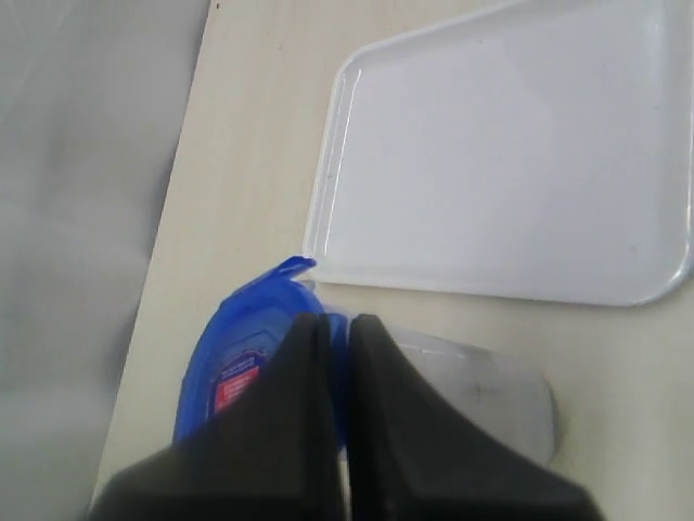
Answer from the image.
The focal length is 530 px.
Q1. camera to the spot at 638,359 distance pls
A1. It's about 25.4 centimetres away.

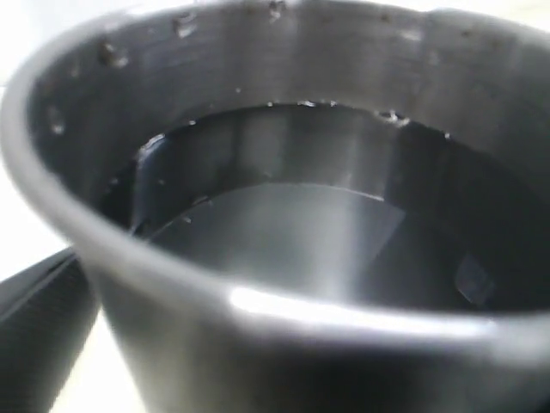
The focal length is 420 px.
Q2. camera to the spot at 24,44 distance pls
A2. It's about 38.1 centimetres away.

